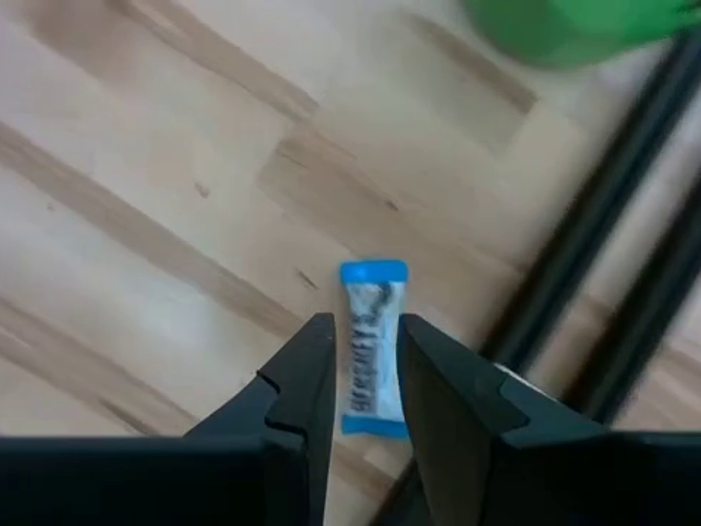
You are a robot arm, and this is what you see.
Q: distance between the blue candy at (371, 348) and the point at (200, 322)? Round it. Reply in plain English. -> Between the blue candy at (371, 348) and the point at (200, 322), the distance is 9 centimeters.
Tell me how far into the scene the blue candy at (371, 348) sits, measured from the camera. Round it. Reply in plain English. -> Along the camera's viewing axis, the blue candy at (371, 348) is 24 centimeters out.
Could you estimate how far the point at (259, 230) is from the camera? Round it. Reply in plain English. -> Seen from the camera, the point at (259, 230) lies at a depth of 25 centimeters.
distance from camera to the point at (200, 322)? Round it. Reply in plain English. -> The point at (200, 322) is at a depth of 24 centimeters.
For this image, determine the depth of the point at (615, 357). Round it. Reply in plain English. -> Relative to the camera, the point at (615, 357) sits at a depth of 25 centimeters.
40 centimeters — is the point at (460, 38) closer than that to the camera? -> Yes
